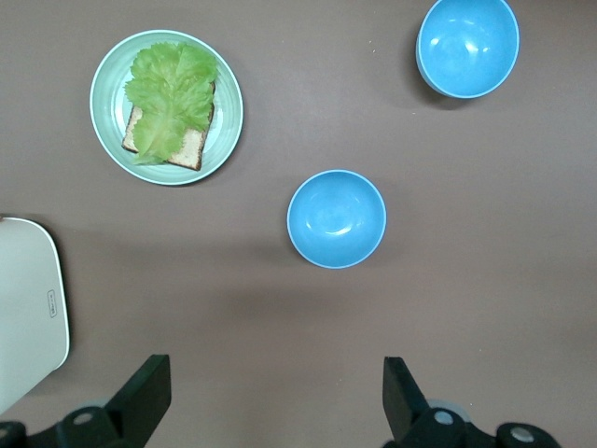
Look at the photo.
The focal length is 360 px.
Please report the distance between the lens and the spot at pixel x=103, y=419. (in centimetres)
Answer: 10.3 centimetres
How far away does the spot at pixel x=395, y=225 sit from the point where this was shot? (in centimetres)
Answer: 54.9 centimetres
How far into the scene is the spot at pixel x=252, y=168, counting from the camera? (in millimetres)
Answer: 523 millimetres
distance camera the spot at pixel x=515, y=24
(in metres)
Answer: 0.463 metres
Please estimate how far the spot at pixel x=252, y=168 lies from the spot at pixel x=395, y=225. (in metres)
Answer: 0.230 metres
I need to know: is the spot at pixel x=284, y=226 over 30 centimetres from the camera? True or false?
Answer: true
